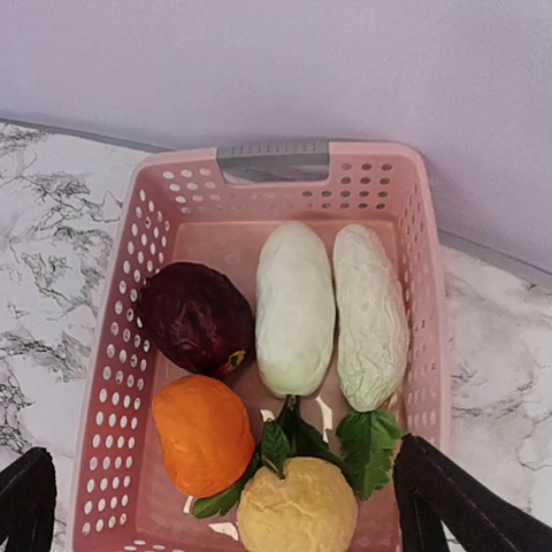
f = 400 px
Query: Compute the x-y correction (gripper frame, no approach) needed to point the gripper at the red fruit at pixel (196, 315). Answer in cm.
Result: 1.4 centimeters to the left and 4.6 centimeters down.
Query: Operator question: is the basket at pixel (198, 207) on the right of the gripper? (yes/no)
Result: No.
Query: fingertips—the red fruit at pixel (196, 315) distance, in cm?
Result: 15.8 centimeters.
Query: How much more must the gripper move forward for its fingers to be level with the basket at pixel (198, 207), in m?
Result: 0.259 meters.
